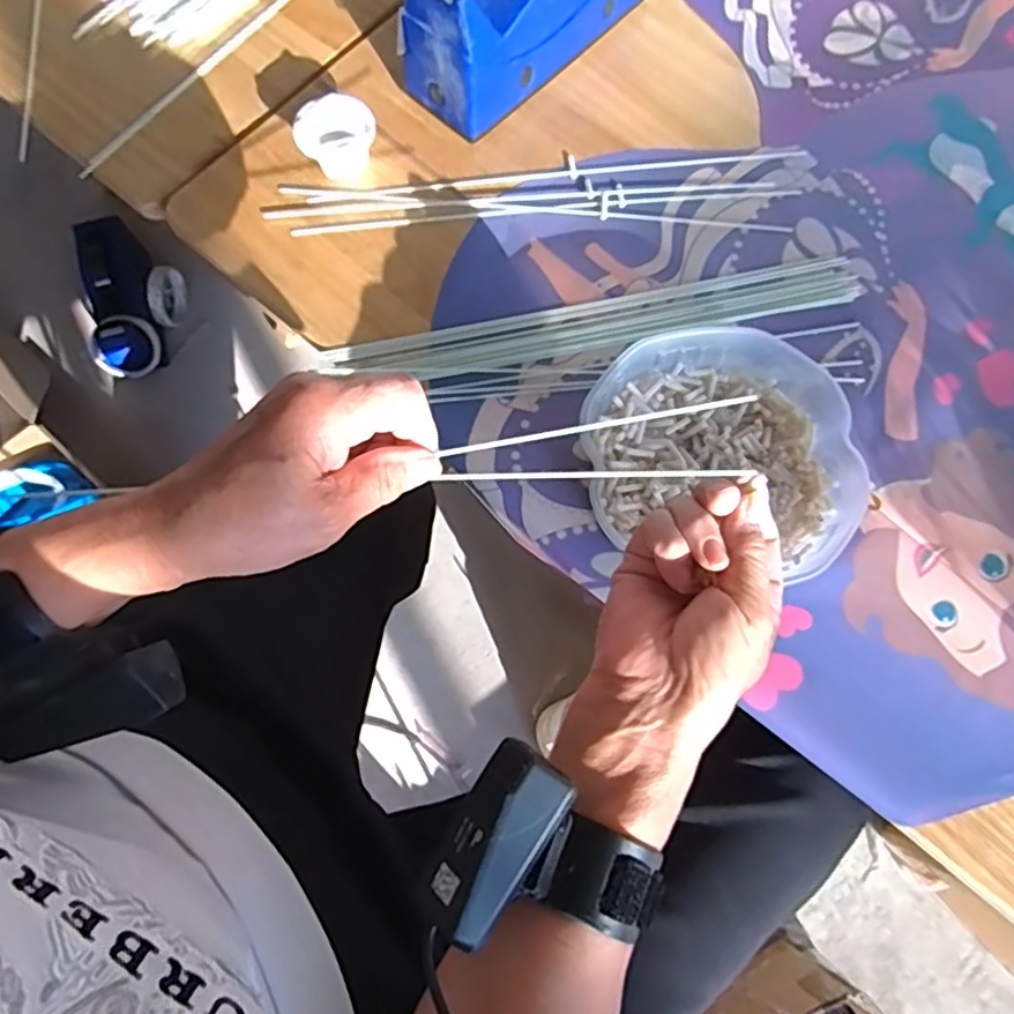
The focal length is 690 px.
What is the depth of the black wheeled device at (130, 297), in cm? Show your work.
Endpoints: (115, 216), (140, 378)
Actual size ≈ 23.4 cm
Apparent size = √((140 - 115)² + (378 - 216)²) = 164 px
Depth = focal length · actual size / apparent size = 690 · 23.4 / 164 = 98.5 cm
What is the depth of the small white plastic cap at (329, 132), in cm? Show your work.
Endpoints: (334, 92), (334, 181)
Actual size ≈ 6.3 cm
Apparent size = 181 - 92 = 89 px
Depth = focal length · actual size / apparent size = 690 · 6.3 / 89 = 48.8 cm
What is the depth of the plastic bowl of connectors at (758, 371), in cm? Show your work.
Endpoints: (584, 454), (862, 456)
Actual size ≈ 16.7 cm
Apparent size = √((862 - 584)² + (456 - 454)²) = 278 px
Depth = focal length · actual size / apparent size = 690 · 16.7 / 278 = 41.4 cm
